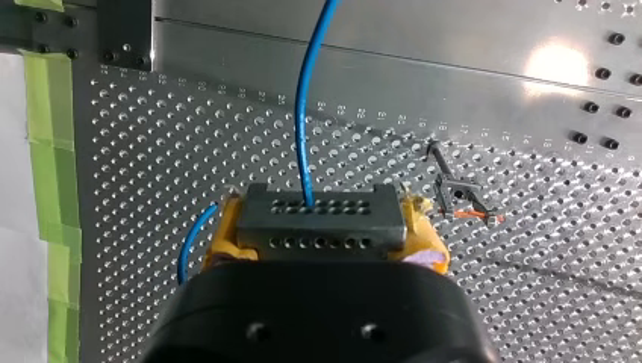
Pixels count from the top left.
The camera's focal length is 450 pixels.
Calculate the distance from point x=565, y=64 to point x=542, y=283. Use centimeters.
23.0 cm.

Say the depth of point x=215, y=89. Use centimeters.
45.2 cm.

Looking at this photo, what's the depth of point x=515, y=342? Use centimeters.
52.0 cm.

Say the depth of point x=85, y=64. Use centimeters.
45.5 cm.

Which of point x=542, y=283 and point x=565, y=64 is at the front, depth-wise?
Point x=565, y=64.

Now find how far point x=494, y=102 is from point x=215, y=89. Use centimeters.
26.9 cm.

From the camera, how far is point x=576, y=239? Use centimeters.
46.8 cm.

